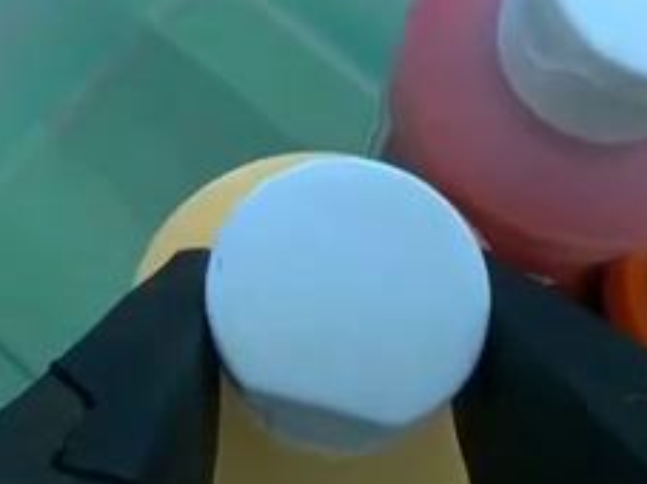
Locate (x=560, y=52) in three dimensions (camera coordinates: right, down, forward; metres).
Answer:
(0.025, -0.020, 0.099)

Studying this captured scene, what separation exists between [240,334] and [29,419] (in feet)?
0.081

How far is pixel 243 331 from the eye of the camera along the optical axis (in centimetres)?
8.7

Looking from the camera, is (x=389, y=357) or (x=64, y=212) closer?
(x=389, y=357)

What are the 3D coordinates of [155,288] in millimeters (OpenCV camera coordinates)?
(-17, 5, 93)

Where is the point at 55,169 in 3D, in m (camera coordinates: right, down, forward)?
(-0.073, -0.020, 0.249)

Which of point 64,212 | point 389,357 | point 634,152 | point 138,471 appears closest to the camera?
point 138,471

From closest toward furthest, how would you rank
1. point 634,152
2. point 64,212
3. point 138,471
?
point 138,471, point 634,152, point 64,212

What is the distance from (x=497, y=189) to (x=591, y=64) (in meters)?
0.026

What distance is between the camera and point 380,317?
0.089 meters

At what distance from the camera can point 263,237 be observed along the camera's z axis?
8.9cm

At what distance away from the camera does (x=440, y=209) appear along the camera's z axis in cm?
9.1

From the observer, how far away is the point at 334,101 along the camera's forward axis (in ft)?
0.852

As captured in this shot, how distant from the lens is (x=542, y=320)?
88 mm

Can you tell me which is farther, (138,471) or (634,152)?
(634,152)

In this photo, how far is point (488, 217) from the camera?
0.398 feet

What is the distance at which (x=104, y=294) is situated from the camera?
24.5cm

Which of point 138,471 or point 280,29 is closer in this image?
point 138,471

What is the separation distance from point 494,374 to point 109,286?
6.74 inches

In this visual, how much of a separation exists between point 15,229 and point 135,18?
0.068 meters

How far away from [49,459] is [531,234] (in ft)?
0.246

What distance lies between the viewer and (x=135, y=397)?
0.233ft
